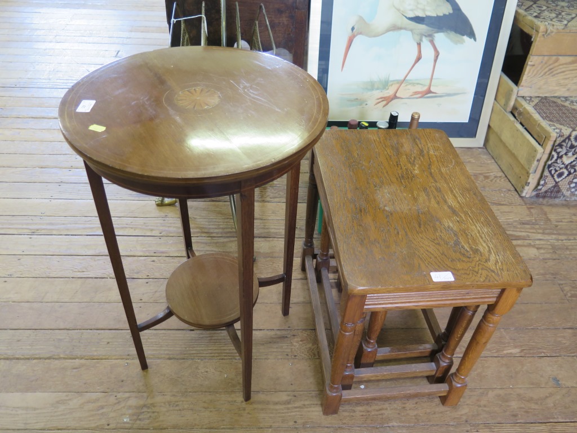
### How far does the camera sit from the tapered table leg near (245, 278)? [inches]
57.8 inches

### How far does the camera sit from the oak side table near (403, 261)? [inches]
56.3 inches

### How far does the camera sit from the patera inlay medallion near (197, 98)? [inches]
56.1 inches

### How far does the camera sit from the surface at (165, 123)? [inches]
53.5 inches

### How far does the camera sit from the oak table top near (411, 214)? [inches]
60.1 inches

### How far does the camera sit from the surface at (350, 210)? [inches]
60.3 inches

